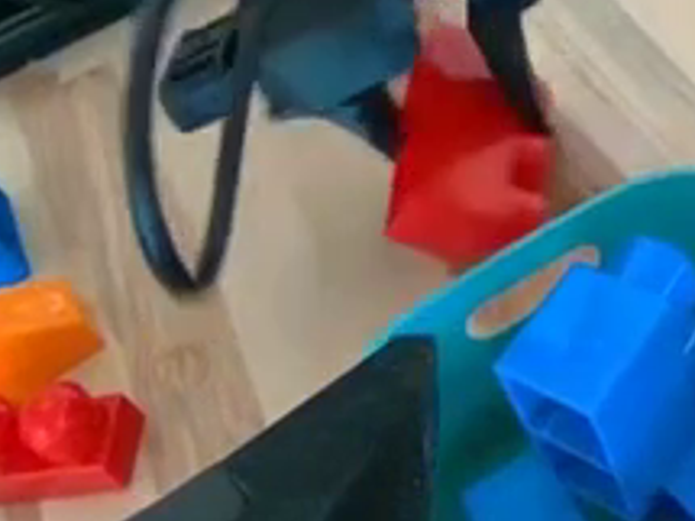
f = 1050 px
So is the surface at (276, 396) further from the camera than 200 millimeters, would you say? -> yes
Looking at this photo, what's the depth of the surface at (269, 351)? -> roughly 431 millimeters
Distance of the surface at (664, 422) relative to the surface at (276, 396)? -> roughly 176 millimeters
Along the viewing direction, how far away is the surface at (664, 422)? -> roughly 281 millimeters
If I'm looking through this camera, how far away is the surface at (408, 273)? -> roughly 428 millimeters
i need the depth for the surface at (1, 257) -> roughly 491 millimeters
